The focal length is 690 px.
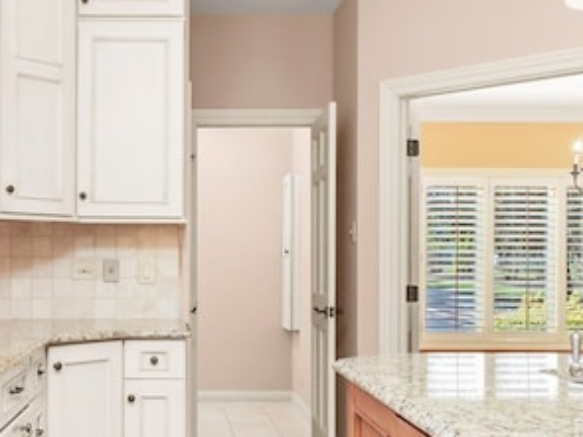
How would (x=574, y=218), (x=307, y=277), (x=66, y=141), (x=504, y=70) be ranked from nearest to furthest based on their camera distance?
(x=66, y=141) < (x=504, y=70) < (x=307, y=277) < (x=574, y=218)

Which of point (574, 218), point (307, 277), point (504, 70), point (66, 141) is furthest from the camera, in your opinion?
point (574, 218)

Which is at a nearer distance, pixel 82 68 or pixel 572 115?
pixel 82 68

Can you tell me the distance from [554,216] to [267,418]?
3.47m

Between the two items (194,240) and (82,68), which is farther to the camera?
(194,240)

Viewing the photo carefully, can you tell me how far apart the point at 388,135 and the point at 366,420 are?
2132 mm

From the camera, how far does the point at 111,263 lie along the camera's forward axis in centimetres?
321

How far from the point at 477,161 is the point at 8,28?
5.10 meters

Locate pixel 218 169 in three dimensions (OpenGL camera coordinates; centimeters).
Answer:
(-64, 42, -595)

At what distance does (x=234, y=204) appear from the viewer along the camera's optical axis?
5.96 m

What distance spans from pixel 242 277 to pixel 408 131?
2524 mm

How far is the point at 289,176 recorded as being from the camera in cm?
577

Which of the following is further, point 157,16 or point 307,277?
point 307,277

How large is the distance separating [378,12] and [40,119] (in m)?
1.87

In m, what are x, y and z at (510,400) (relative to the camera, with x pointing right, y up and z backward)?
(0.43, -0.37, -1.46)

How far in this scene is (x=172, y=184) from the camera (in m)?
3.02

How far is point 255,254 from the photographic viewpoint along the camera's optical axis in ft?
19.5

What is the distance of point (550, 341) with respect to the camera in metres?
6.85

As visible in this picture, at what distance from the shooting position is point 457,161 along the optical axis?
22.7 feet

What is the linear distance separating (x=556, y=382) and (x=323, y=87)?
293 cm

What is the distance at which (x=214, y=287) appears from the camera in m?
5.84

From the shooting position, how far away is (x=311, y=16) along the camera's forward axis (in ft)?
14.3

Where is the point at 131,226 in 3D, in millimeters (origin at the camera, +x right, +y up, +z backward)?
(-764, -36, -3242)
